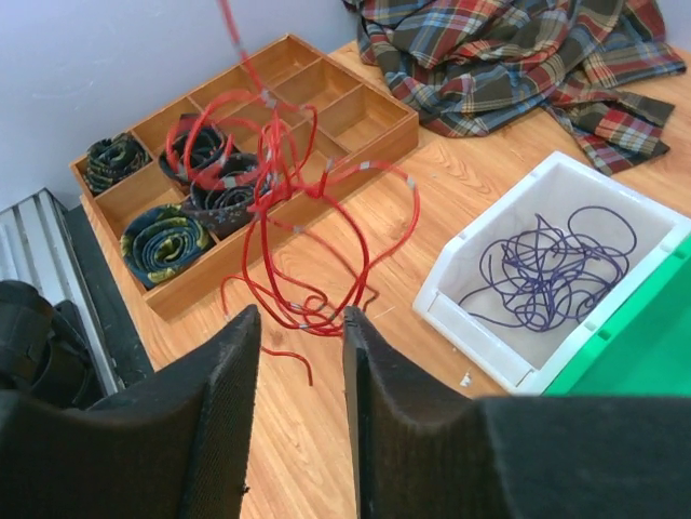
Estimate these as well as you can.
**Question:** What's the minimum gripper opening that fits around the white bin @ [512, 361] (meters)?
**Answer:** 0.120 meters.

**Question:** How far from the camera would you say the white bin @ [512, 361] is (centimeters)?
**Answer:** 34.5 centimeters.

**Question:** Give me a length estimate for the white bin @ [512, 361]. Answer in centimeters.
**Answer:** 18.5 centimeters.

